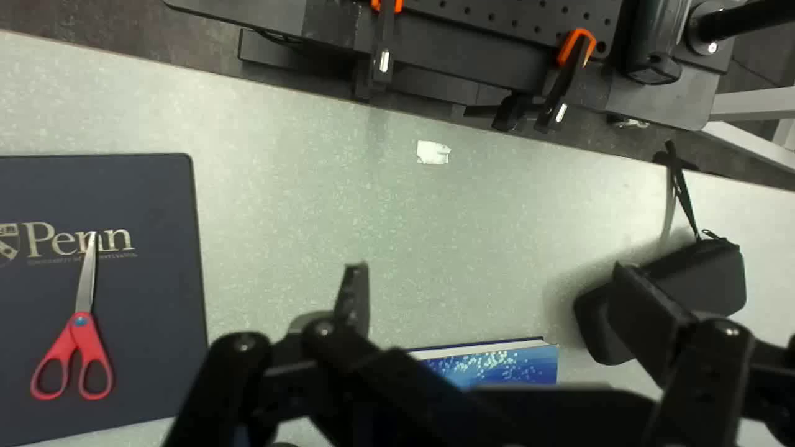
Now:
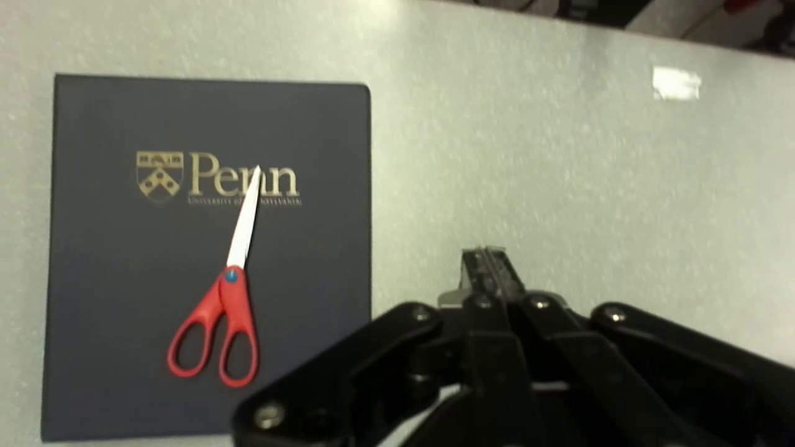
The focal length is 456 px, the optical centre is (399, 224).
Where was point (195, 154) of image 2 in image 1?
[29, 224]
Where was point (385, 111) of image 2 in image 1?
[206, 174]
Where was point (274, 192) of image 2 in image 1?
[111, 249]
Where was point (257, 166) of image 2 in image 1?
[92, 231]
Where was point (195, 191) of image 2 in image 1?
[34, 254]
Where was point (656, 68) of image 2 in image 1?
[419, 141]
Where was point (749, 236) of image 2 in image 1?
[475, 257]
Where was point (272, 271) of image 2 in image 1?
[118, 311]
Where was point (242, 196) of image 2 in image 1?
[81, 254]
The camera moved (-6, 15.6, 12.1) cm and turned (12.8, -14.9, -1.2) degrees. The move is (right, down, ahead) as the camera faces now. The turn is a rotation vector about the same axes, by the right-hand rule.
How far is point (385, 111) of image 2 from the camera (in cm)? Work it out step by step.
In image 1: (206, 174)
Lens distortion: small
Corrected for the turn = (206, 174) rotated by (-12.8, 14.9, 1.2) degrees = (335, 274)
Parallax in y = 274 - 111 = 163 px
Pixels from centre = 274 - 224 = 50 px
Depth = (focal length * move down - pixels from centre * move ahead) / parallax = (456 * 15.6 - 50 * 12.1) / 163 = (7113.6 - 605) / 163 = 6508.6 / 163 = 39.9 cm
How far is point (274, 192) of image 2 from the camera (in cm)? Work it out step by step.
In image 1: (111, 249)
Lens distortion: small
Corrected for the turn = (111, 249) rotated by (-12.8, 14.9, 1.2) degrees = (249, 341)
Parallax in y = 341 - 192 = 149 px
Pixels from centre = 341 - 224 = 117 px
Depth = (focal length * move down - pixels from centre * move ahead) / parallax = (456 * 15.6 - 117 * 12.1) / 149 = (7113.6 - 1415.7) / 149 = 5697.9 / 149 = 38.2 cm
